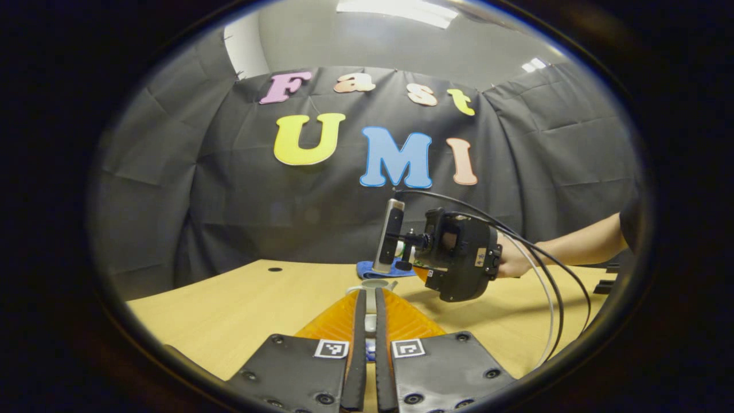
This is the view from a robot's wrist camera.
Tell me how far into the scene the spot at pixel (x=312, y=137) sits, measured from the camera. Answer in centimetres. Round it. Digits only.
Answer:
79
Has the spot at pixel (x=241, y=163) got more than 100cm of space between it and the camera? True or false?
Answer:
false
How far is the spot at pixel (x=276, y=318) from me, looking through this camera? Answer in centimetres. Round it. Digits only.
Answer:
28
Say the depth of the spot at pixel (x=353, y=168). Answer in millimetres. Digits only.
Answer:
813
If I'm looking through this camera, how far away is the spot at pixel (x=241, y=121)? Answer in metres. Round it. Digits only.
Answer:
0.71
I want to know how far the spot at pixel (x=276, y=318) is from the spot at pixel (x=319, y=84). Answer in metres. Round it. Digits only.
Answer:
1.25
